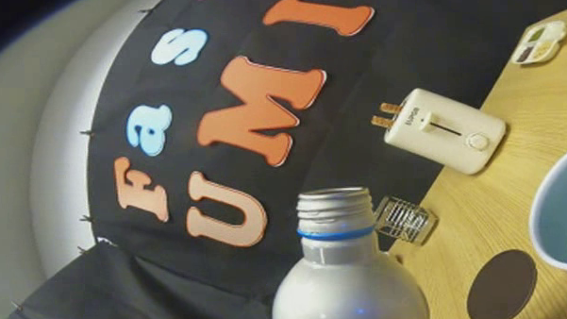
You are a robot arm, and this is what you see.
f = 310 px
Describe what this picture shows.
A tilted view of a wooden table with an open white bottle, a cream toaster, a small wire rack and a dark round disc, in front of a black cloth with orange and light blue letters on it.
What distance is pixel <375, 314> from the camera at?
~83 millimetres
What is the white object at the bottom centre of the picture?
A white bottle without a cap
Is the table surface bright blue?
No, it's light wood.
